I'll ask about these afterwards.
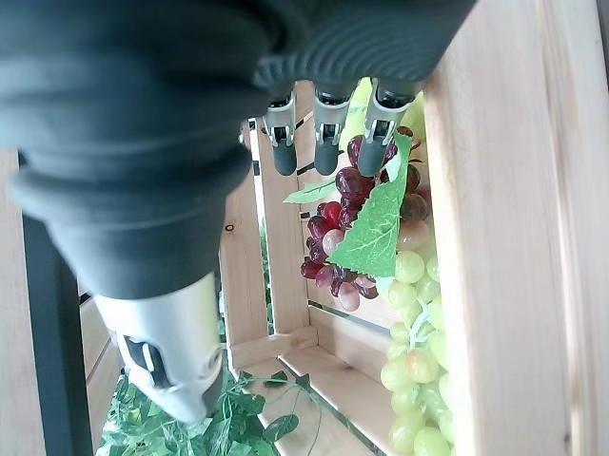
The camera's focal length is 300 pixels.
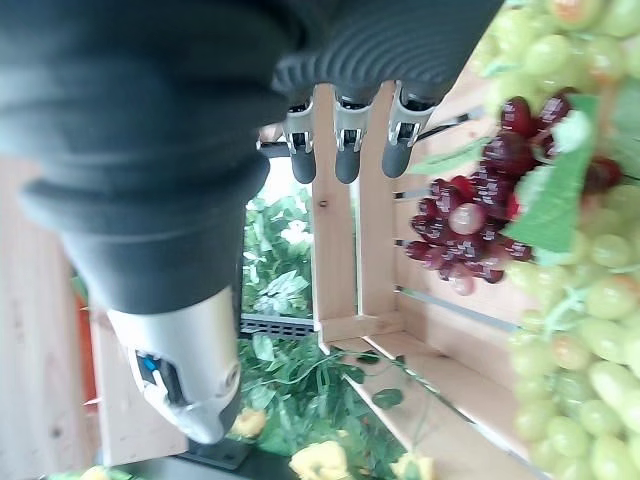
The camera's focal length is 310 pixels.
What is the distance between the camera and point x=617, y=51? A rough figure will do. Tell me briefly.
About 17 cm from the camera.

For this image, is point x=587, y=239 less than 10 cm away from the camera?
No

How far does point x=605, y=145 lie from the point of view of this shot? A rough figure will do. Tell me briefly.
Close to 18 cm.

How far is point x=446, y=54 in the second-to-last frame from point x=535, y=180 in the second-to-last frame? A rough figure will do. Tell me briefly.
Approximately 5 cm.

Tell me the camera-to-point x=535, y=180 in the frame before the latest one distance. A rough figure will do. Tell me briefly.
Close to 10 cm.

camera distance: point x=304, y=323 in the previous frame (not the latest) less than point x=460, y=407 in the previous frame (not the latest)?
No

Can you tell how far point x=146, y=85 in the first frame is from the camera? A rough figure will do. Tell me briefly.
Roughly 4 cm.

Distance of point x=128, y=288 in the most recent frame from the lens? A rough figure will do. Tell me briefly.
That's 6 cm.

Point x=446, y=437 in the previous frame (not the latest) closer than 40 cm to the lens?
Yes

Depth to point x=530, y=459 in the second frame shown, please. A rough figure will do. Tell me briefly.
It's about 21 cm away.

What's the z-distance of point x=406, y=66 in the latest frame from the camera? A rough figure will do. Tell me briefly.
8 cm from the camera.

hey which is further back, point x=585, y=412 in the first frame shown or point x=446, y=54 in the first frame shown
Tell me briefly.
Point x=585, y=412 in the first frame shown sits farther back.

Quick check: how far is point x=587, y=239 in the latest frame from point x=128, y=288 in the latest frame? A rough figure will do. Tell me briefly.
Looks like 23 cm.

